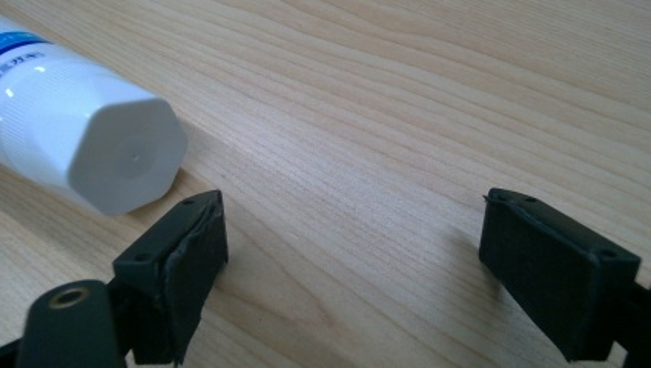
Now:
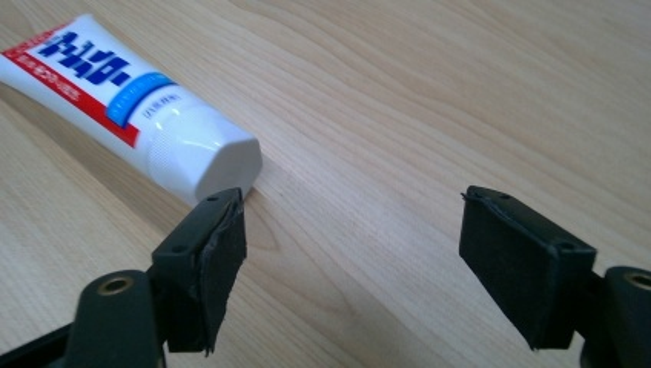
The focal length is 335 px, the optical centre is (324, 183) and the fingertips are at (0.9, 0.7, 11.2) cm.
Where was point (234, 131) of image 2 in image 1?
[125, 90]
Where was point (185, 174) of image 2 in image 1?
[49, 156]
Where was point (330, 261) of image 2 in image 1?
[295, 254]
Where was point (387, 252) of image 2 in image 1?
[372, 231]
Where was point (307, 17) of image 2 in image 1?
out of view
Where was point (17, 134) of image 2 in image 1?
out of view
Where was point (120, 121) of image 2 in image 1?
out of view
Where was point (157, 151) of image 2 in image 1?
[10, 128]
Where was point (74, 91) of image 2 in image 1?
out of view
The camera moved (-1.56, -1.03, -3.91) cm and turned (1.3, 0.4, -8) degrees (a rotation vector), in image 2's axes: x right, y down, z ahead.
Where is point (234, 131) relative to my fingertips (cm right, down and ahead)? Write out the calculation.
Same point in image 1: (125, 90)
Lens distortion: small
Without the rotation = (125, 90) rotated by (-1.3, -0.4, 8) degrees = (138, 71)
Shift in x = 138 - 234 = -96 px
Pixels from centre = 138 - 324 = -186 px
Depth = (focal length × move right - pixels from centre × move ahead) / shift = (335 × (-1.56) - (-186) × (-3.91)) / (-96) = (-522.6 - 727.26) / (-96) = -1249.86 / (-96) = 13.0 cm
Right of the camera = (x - centre x) × depth / focal length = (234 - 324) × 13.0 / 335 = -3.5 cm
Down from the camera = (y - centre y) × depth / focal length = (131 - 183) × 13.0 / 335 = -2.0 cm
From the fingertips = (right, down, depth) - fingertips = (-3.5, -2.0, 13.0) - (0.9, 0.7, 11.2) = (-4.4, -2.7, 1.8) cm
Between the fingers? no
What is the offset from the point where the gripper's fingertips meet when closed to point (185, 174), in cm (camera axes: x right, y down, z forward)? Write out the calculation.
Same point in image 1: (49, 156)
Lens distortion: small
Without the rotation = (49, 156) rotated by (-1.3, -0.4, 8) degrees = (52, 125)
Shift in x = 52 - 185 = -133 px
Pixels from centre = 52 - 324 = -272 px
Depth = (focal length × move right - pixels from centre × move ahead) / shift = (335 × (-1.56) - (-272) × (-3.91)) / (-133) = (-522.6 - 1063.52) / (-133) = -1586.12 / (-133) = 11.9 cm
Right of the camera = (x - centre x) × depth / focal length = (185 - 324) × 11.9 / 335 = -4.9 cm
Down from the camera = (y - centre y) × depth / focal length = (174 - 183) × 11.9 / 335 = -0.3 cm
From the fingertips = (right, down, depth) - fingertips = (-4.9, -0.3, 11.9) - (0.9, 0.7, 11.2) = (-5.8, -1.0, 0.7) cm
Between the fingers? no
